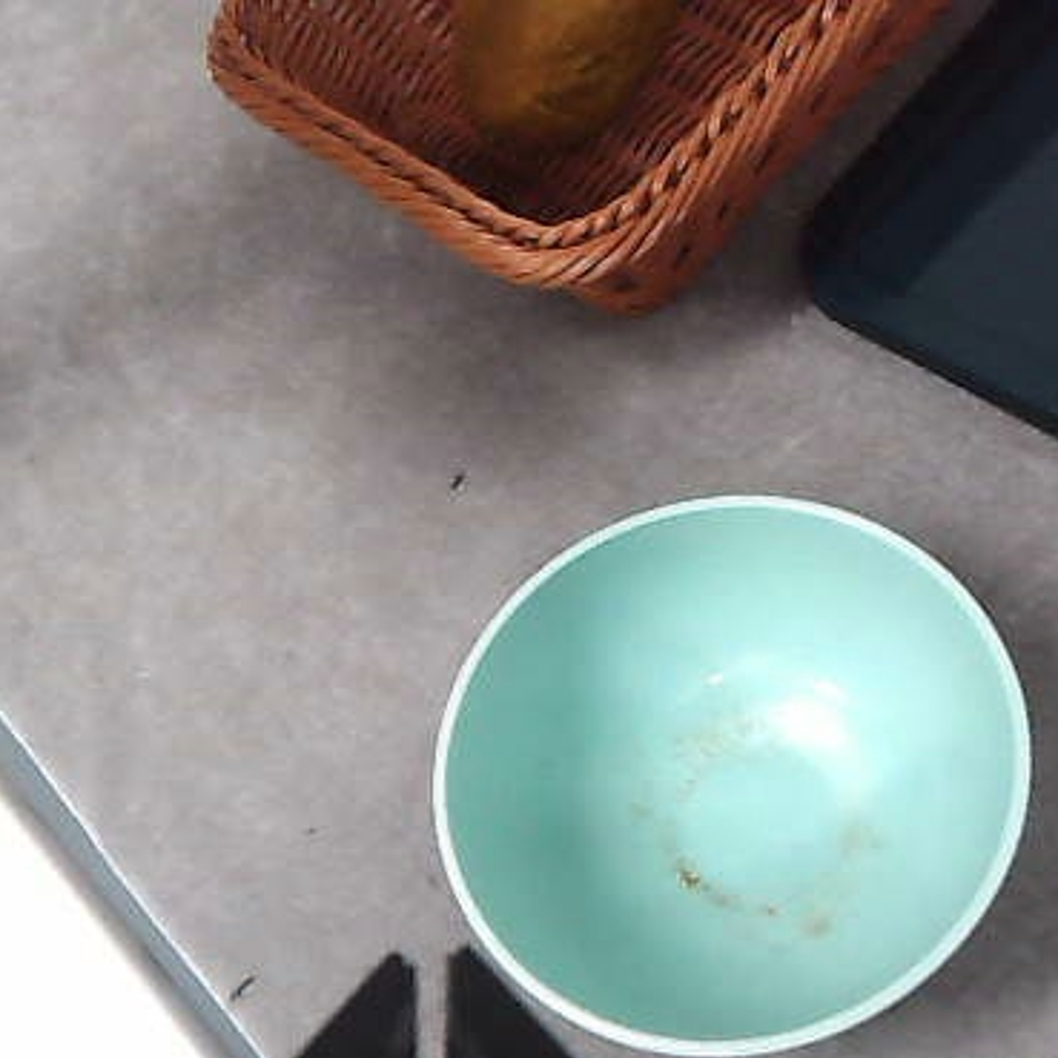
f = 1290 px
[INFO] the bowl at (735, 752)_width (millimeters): 113
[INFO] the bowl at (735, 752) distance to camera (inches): 12.4
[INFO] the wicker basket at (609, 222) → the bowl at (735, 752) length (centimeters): 13.4
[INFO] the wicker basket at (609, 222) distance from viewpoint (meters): 0.317
